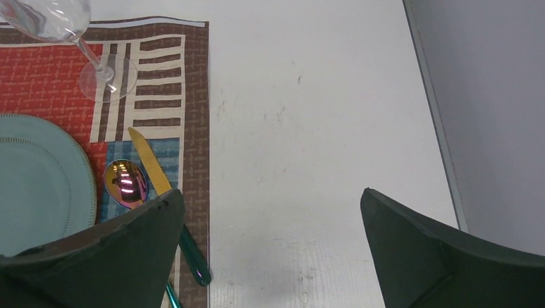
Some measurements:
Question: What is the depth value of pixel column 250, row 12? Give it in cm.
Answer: 42.8 cm

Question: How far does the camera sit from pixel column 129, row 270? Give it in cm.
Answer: 9.4 cm

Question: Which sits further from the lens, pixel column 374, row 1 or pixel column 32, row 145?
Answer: Pixel column 374, row 1

